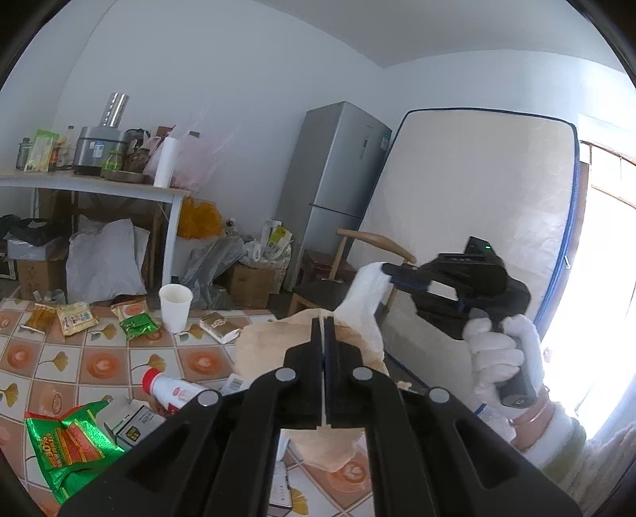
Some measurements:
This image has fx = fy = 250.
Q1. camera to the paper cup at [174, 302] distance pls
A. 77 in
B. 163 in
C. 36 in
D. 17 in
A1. D.

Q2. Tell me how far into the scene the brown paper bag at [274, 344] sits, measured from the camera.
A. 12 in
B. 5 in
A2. B.

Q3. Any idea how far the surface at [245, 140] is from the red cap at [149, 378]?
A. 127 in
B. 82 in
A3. B.

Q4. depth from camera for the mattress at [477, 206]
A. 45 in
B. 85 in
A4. A.

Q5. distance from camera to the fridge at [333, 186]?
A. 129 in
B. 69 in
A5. B.

